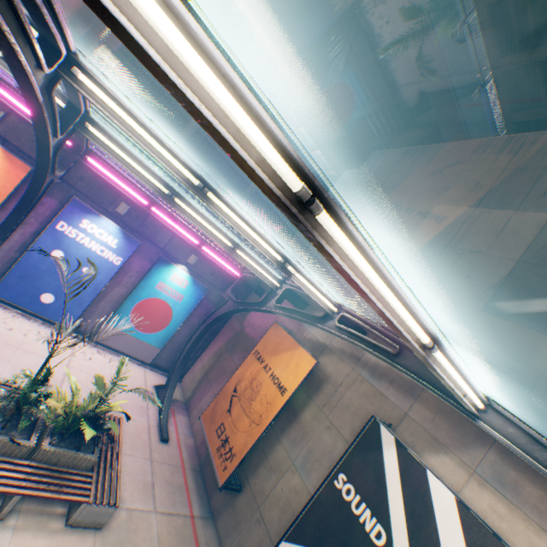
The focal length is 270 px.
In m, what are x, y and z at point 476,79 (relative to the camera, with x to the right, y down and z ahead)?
(8.63, -8.27, 11.63)

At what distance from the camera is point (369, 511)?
16.6 ft

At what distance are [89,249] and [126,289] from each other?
6.69 feet

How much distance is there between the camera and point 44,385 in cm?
547

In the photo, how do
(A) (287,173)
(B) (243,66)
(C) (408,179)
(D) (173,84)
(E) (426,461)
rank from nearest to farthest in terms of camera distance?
(D) (173,84), (A) (287,173), (E) (426,461), (C) (408,179), (B) (243,66)

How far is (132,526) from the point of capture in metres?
6.34

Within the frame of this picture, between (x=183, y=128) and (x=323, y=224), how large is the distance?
20.4 meters

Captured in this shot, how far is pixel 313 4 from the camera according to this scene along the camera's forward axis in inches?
313

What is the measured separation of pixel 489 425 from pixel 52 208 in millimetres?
12999

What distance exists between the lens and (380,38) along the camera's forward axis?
31.4 feet

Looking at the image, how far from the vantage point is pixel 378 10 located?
905 centimetres

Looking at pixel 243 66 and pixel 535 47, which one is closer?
pixel 535 47

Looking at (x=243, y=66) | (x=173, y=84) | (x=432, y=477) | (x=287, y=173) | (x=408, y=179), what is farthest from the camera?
(x=243, y=66)

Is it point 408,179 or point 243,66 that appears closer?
point 408,179

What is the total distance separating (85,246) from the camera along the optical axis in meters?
10.1

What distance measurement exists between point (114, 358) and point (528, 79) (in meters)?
17.2

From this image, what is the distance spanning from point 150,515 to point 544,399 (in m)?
9.06

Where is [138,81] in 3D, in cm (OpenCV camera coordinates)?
(-1284, -1819, 2592)

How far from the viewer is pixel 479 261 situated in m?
7.20

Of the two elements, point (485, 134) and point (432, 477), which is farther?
point (485, 134)

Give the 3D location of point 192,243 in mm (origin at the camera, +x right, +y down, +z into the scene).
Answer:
(-3242, -1218, 10977)

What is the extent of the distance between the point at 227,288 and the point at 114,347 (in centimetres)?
533

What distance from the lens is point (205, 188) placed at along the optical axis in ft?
16.3
